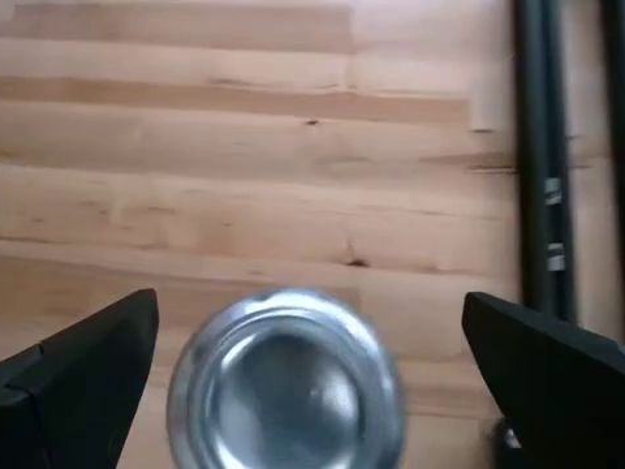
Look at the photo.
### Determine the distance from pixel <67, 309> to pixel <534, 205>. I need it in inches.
10.8in

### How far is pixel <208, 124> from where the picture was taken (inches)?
10.2in

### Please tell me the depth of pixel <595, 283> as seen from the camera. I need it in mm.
249mm

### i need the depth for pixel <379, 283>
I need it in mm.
245mm

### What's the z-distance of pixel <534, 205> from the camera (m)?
0.250m

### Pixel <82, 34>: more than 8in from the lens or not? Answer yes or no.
Yes

